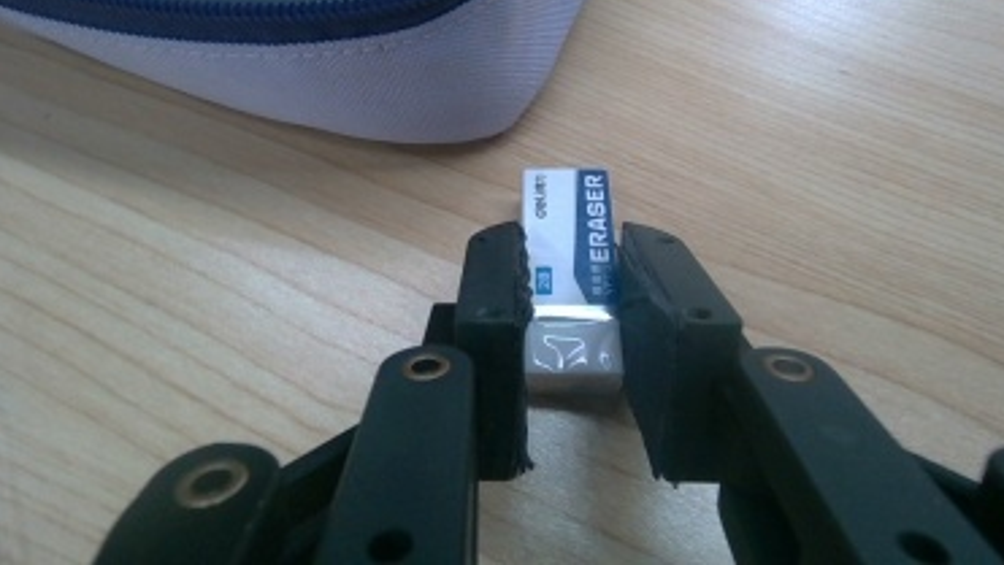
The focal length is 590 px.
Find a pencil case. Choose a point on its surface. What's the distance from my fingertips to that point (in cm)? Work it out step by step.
Where the fingertips would meet: at (567, 274), depth ≈ 11.2 cm
Pencil case: at (372, 28), depth ≈ 9.9 cm
Ahead = object depth − fingertip depth = 9.9 − 11.2 = -1.3 cm
Right of the fingertips ≈ -3.4 cm
Down from the fingertips ≈ -4.2 cm
Distance = √(ahead² + right² + down²) = √((-1.3)² + (-3.4)² + (-4.2)²) = 5.6 cm
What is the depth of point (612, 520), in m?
0.095
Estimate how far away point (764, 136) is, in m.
0.141
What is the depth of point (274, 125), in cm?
13.7
